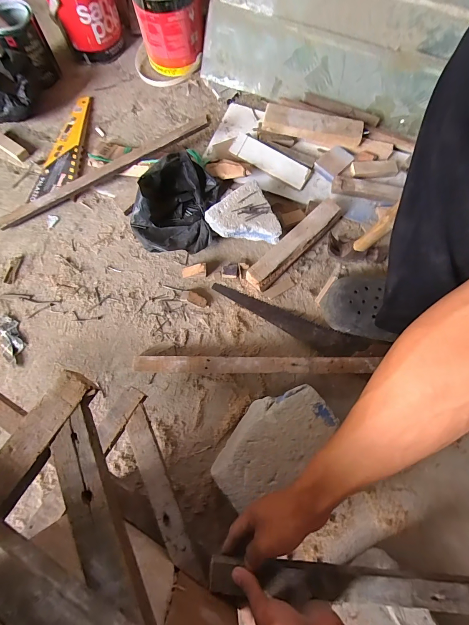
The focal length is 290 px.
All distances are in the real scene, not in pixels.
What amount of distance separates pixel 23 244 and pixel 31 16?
47.2 centimetres

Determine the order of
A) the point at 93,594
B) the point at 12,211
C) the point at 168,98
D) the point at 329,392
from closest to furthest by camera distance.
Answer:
the point at 93,594
the point at 329,392
the point at 12,211
the point at 168,98

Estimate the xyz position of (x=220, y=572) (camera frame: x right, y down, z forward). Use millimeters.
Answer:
(-17, 318, 353)

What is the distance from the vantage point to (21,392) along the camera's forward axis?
0.516m

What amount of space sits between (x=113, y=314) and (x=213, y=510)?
385 mm

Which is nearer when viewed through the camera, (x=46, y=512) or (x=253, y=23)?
(x=46, y=512)

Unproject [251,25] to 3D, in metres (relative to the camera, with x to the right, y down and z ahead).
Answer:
(0.038, -0.631, 0.634)

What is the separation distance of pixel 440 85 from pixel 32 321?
66.1 centimetres

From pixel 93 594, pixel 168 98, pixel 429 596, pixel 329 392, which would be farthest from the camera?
pixel 168 98

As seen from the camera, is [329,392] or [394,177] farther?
[394,177]

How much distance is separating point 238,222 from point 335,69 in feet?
1.435

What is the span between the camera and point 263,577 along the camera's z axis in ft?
1.169

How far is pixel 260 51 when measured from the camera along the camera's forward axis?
660 mm

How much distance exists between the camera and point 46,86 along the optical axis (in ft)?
2.236

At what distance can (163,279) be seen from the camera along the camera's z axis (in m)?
0.584

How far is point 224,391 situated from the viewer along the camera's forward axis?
0.521 m

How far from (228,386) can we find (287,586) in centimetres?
27.6

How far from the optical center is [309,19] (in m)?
0.623

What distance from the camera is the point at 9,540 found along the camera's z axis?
0.208m

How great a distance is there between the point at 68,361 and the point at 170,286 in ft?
0.761

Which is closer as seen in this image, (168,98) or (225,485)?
(225,485)

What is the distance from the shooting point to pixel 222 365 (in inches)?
19.98

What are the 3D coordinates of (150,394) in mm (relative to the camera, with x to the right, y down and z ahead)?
(-151, 149, 521)
